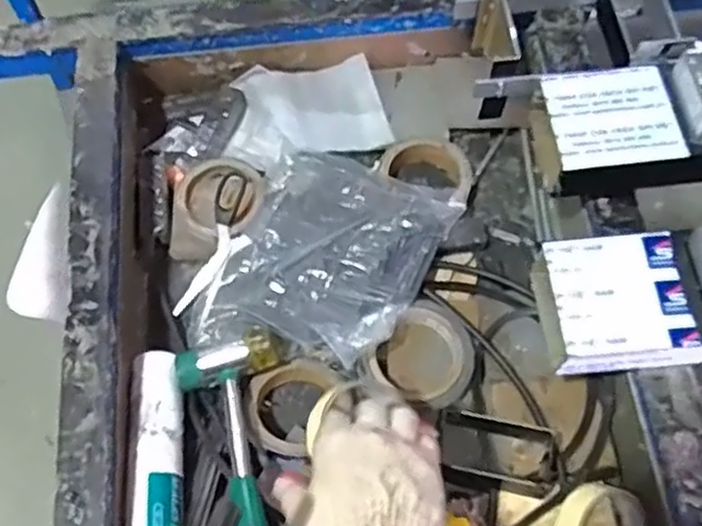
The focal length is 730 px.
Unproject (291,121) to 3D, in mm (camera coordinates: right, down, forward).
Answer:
(-66, -156, 813)

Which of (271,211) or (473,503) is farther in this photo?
(271,211)

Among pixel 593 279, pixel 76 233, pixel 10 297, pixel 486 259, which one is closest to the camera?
pixel 593 279

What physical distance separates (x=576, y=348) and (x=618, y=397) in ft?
0.435

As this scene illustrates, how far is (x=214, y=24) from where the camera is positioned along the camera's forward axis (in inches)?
30.84

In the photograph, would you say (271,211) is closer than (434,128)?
Yes

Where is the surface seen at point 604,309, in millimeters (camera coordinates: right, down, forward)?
(200, 36, 592)

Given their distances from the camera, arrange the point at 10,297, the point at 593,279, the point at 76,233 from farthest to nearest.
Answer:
the point at 10,297 → the point at 76,233 → the point at 593,279

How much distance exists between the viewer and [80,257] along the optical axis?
66.3 centimetres

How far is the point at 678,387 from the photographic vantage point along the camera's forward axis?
0.621m

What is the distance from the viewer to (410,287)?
0.712m

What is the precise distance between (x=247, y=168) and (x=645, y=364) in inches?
17.17

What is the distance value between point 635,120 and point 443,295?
0.242m

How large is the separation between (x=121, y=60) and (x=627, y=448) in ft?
2.067

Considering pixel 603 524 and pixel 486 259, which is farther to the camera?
pixel 486 259

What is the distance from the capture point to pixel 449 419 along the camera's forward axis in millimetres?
664

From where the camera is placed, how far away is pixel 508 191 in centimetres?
82.2

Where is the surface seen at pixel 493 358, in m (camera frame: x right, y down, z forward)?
(0.138, 0.093, 0.722)

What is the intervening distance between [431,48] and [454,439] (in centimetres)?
43.8

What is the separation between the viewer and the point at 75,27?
79.3 centimetres

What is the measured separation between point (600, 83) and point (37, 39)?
58.0 cm

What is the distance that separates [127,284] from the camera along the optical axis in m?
0.759

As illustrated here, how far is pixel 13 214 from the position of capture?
4.394 feet
